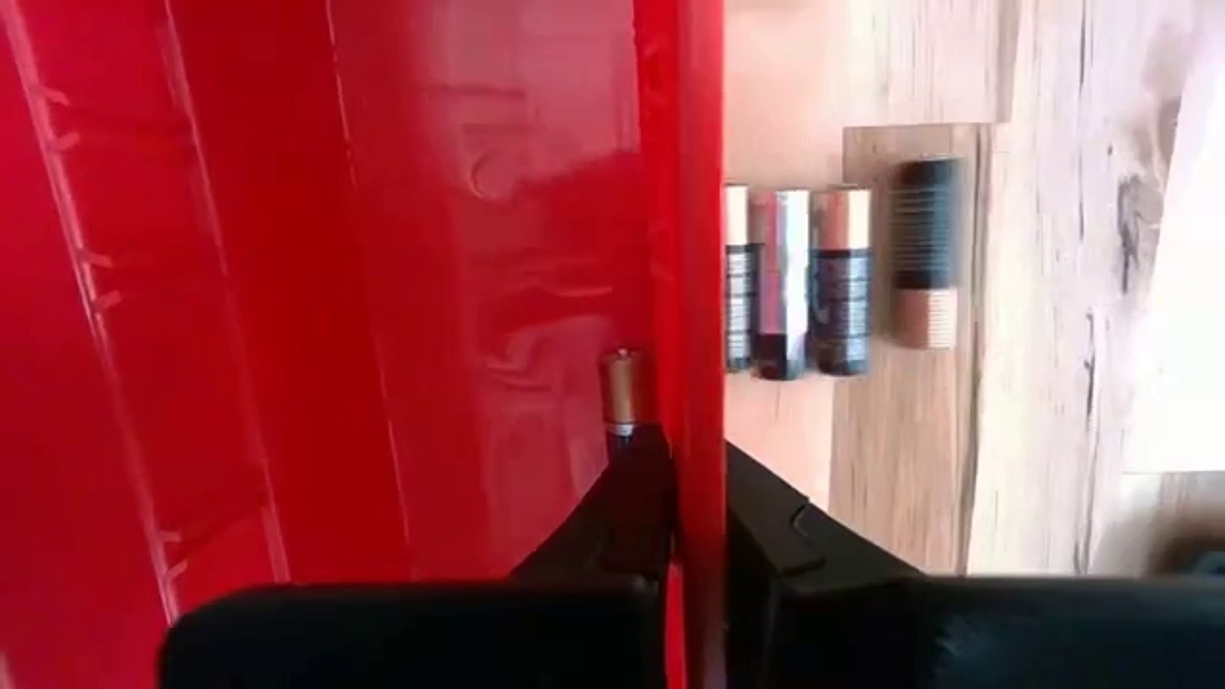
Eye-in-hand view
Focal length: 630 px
max dimension of the black-and-copper battery at (839,295): 5.0 centimetres
the black-and-copper battery at (839,295) width across: 1.4 centimetres
distance from camera to the black-and-copper battery at (839,295): 16.8 centimetres
